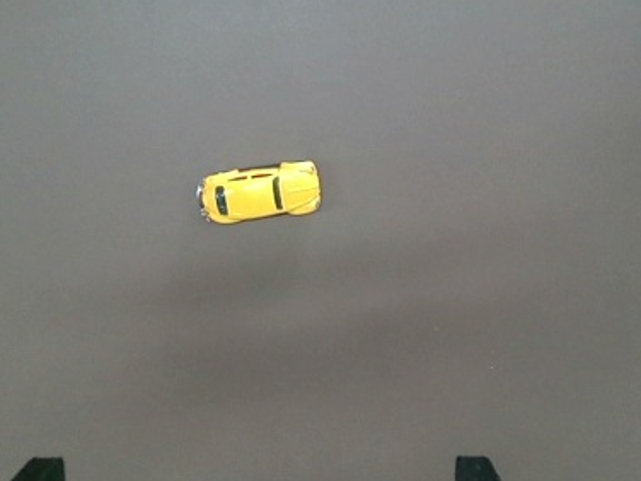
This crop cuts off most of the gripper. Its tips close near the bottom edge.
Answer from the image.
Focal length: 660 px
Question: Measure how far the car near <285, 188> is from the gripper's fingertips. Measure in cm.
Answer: 42.9 cm

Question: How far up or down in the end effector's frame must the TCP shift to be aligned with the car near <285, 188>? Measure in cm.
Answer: up 5.0 cm

